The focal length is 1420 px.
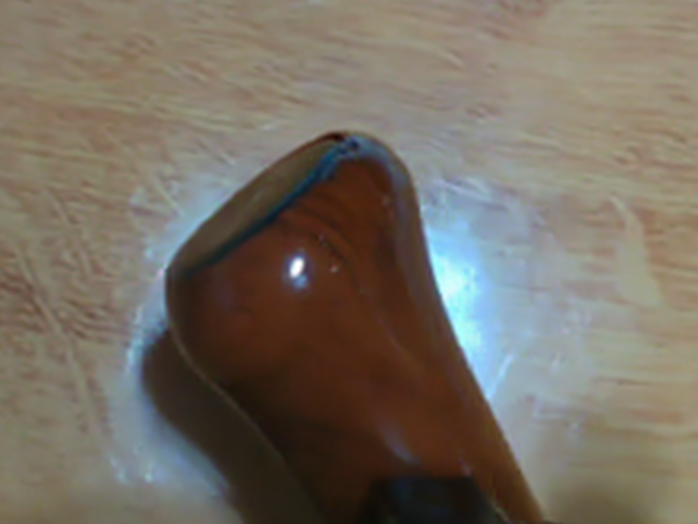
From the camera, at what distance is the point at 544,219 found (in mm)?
325

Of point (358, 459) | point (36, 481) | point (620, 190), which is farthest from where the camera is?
point (620, 190)

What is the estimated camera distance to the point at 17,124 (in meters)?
0.32

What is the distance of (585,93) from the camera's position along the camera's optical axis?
33.0 centimetres

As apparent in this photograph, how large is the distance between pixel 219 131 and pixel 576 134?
0.08 meters

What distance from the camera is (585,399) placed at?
32.0 cm

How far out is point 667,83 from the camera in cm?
33.2

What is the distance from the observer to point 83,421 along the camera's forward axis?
12.19 inches

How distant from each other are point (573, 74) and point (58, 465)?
14.5 cm

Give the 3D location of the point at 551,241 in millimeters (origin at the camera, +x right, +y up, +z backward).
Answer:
(44, 5, -324)

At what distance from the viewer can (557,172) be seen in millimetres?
327

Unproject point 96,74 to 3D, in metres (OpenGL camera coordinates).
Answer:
(-0.058, 0.043, -0.321)

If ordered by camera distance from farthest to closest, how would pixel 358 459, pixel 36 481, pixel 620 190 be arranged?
pixel 620 190 → pixel 36 481 → pixel 358 459

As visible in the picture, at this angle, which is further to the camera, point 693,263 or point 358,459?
point 693,263

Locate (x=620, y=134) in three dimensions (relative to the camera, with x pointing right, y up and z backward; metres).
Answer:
(0.061, 0.029, -0.329)

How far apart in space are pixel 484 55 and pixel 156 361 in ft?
0.34

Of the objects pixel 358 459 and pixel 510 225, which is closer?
pixel 358 459

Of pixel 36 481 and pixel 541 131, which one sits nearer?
pixel 36 481

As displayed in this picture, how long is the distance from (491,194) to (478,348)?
35mm

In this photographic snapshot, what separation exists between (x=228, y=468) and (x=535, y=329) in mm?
74

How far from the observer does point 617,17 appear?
333mm

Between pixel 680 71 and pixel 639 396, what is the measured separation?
7.4 centimetres

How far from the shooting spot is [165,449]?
1.018 feet
